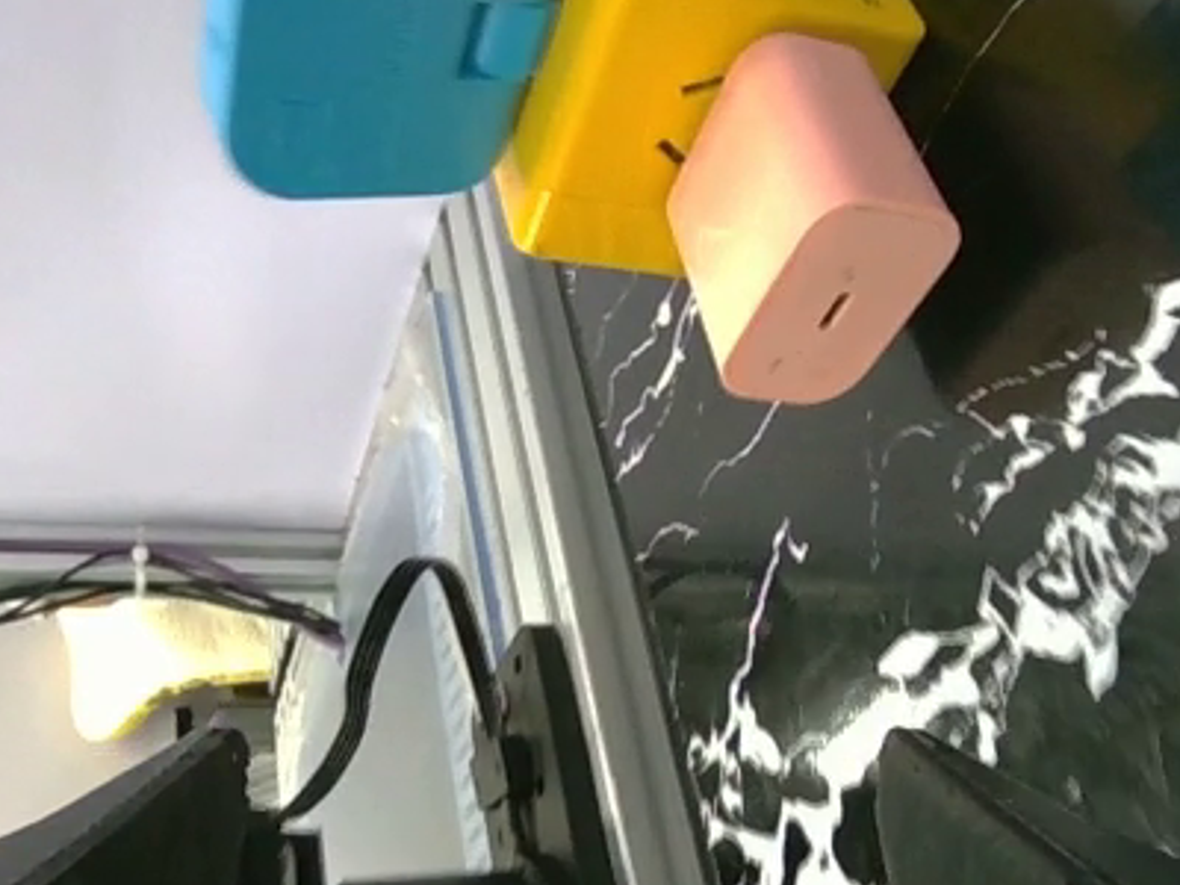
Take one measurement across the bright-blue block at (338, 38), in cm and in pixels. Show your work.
Physical size ≈ 5.6 cm
Opposite edges: (205, 38), (544, 38)
Size in the image = 544 − 205 = 339 px
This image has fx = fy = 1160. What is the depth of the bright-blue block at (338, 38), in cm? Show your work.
Distance = focal length × physical size ÷ size in the image = 1160 × 5.6 ÷ 339 = 19.2 cm
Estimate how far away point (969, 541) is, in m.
0.188
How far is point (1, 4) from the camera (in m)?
0.367
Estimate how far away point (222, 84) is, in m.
0.182
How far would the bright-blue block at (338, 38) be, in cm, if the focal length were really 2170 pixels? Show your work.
Distance = focal length × physical size ÷ size in the image = 2170 × 5.6 ÷ 339 = 35.8 cm
